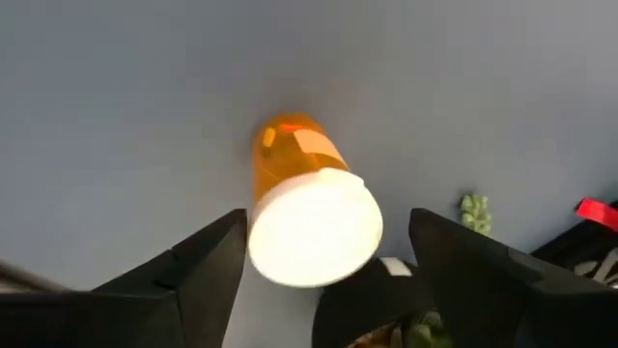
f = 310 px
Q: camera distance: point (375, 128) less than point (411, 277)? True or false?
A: True.
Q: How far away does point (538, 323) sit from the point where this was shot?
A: That's 58mm.
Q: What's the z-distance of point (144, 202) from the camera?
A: About 162mm.
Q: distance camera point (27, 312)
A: Around 34mm.
